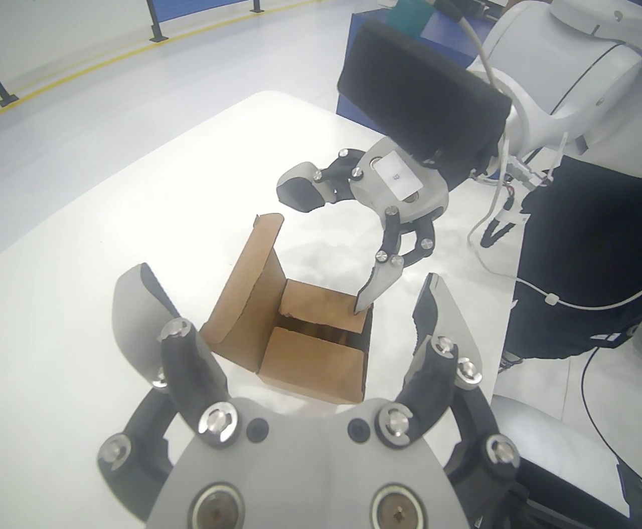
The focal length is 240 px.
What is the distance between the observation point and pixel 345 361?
0.553 ft

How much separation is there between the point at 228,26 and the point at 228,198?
3572 millimetres

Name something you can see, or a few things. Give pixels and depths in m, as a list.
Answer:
- carton (310, 358): 0.170 m

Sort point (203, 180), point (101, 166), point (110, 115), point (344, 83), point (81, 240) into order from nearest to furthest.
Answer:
point (344, 83)
point (81, 240)
point (203, 180)
point (101, 166)
point (110, 115)

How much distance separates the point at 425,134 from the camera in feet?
0.287

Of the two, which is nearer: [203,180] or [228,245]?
[228,245]

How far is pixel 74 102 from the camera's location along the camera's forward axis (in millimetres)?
1629

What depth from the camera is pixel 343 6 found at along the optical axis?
337.2 cm

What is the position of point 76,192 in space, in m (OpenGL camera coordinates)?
(-1.244, 0.379, -1.190)

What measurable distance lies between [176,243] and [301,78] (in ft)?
7.678

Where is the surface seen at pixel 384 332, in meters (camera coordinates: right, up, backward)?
(0.084, -0.078, -0.276)

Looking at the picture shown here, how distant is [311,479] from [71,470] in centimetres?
28.6

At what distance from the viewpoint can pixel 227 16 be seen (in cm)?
265.3

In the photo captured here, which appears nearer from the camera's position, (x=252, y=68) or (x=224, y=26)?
(x=252, y=68)

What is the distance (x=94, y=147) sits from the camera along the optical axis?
1389 mm

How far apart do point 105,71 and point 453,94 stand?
3043 mm

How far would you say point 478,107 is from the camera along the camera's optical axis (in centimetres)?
7.4

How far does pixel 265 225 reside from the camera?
0.140m
